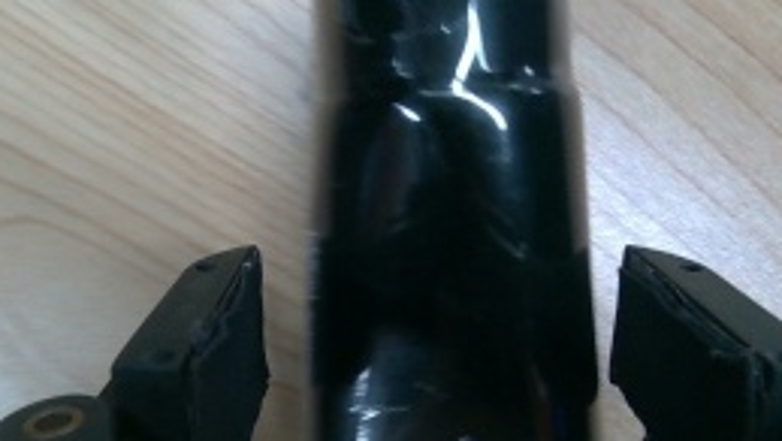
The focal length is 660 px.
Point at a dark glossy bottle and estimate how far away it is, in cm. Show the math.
Pixel: (451, 294)
Endpoints: (314, 263), (586, 260)
Size in the image = √((586 − 314)² + (263 − 260)²) = 272 px
Actual size ≈ 3.7 cm
Distance = focal length × actual size ÷ size in the image = 660 × 3.7 ÷ 272 = 9.0 cm
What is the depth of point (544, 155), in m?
0.09
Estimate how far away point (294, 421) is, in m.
0.12
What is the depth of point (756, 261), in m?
0.12
